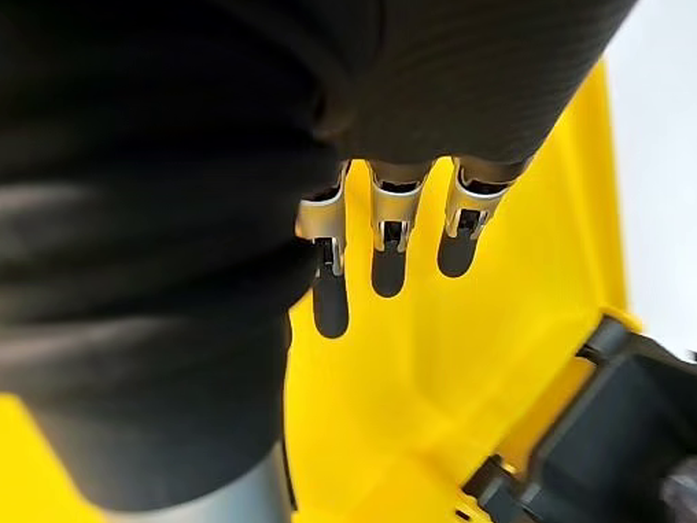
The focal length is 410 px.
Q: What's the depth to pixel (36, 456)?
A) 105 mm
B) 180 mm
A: B) 180 mm
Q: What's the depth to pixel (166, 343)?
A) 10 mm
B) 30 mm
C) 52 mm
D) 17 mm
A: C) 52 mm
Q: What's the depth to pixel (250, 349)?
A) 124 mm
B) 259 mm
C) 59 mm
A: C) 59 mm
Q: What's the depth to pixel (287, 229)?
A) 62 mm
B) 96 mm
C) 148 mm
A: A) 62 mm
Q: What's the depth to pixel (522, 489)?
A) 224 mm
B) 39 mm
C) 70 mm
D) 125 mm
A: A) 224 mm
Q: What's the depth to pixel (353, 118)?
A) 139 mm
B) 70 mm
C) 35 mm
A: B) 70 mm
